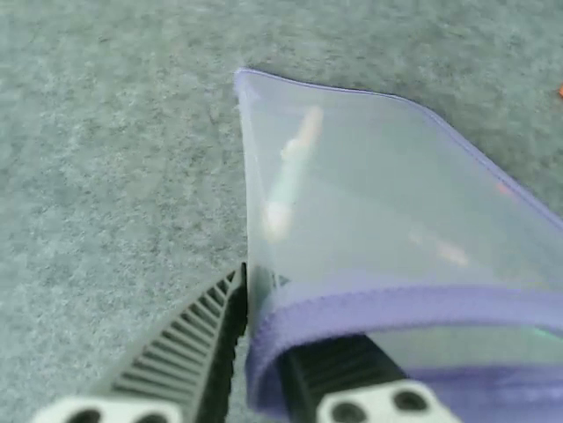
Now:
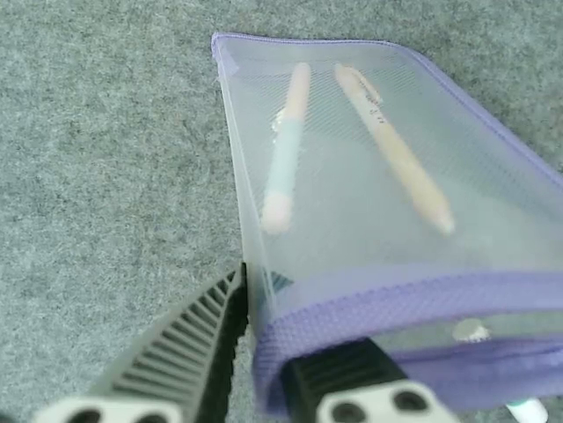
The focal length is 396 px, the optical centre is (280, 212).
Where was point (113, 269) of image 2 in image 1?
[132, 256]
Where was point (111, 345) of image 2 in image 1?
[131, 330]
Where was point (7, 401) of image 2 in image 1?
[31, 387]
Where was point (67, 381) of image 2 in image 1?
[88, 366]
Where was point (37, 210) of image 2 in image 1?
[60, 201]
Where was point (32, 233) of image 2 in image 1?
[56, 223]
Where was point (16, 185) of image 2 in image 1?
[40, 179]
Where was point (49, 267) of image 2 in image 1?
[72, 255]
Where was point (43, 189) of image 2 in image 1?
[66, 182]
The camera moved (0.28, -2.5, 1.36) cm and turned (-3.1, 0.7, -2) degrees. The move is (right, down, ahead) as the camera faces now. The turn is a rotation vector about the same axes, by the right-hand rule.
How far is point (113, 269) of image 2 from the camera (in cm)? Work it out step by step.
Match in image 1: (132, 256)
Lens distortion: small
Corrected for the turn = (132, 256) rotated by (3.1, -0.7, 2) degrees = (126, 229)
Parallax in y = 229 - 269 = -40 px
Pixels from centre = 229 - 212 = 17 px
Depth = (focal length * move down - pixels from centre * move ahead) / parallax = (396 * (-2.5) - 17 * 1.36) / (-40) = (-990 - 23.12) / (-40) = -1013.12 / (-40) = 25.3 cm
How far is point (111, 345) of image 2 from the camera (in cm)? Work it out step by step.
Match in image 1: (131, 330)
Lens distortion: small
Corrected for the turn = (131, 330) rotated by (3.1, -0.7, 2) degrees = (124, 302)
Parallax in y = 302 - 345 = -43 px
Pixels from centre = 302 - 212 = 90 px
Depth = (focal length * move down - pixels from centre * move ahead) / parallax = (396 * (-2.5) - 90 * 1.36) / (-43) = (-990 - 122.4) / (-43) = -1112.4 / (-43) = 25.9 cm
